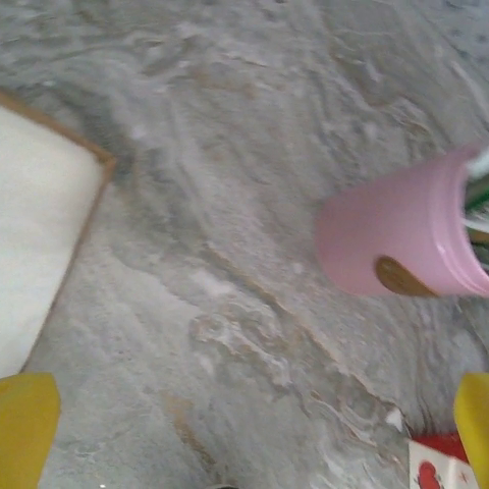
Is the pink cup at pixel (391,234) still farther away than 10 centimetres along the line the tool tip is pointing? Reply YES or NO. YES.
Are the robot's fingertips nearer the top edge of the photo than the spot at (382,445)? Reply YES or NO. YES.
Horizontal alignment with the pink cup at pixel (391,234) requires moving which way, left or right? Right.
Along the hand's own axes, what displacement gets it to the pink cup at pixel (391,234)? Right 9.6 centimetres, down 4.3 centimetres, forward 19.0 centimetres.
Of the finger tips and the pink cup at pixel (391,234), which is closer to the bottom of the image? The finger tips.
